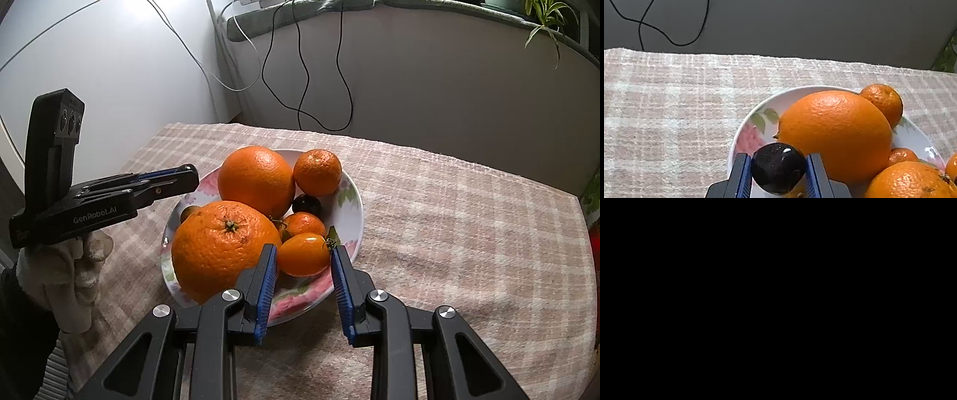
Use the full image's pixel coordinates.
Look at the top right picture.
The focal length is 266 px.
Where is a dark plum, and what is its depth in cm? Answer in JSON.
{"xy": [777, 167], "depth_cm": 11.1}
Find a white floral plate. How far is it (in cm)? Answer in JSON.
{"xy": [749, 133], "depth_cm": 17.0}
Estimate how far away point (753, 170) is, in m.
0.116
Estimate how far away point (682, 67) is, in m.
0.245
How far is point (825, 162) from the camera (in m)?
0.148
